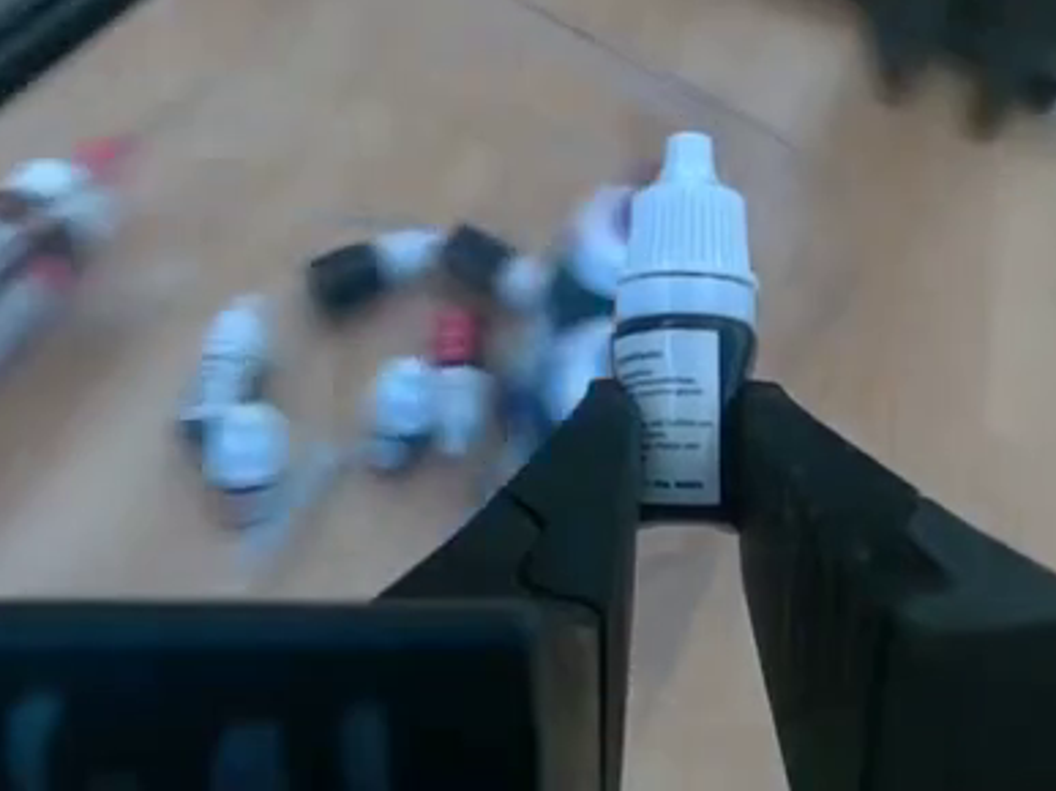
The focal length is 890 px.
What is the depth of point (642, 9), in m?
0.44
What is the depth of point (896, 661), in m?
0.06
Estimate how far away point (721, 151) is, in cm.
39.3
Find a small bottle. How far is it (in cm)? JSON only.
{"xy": [688, 287], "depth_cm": 10.5}
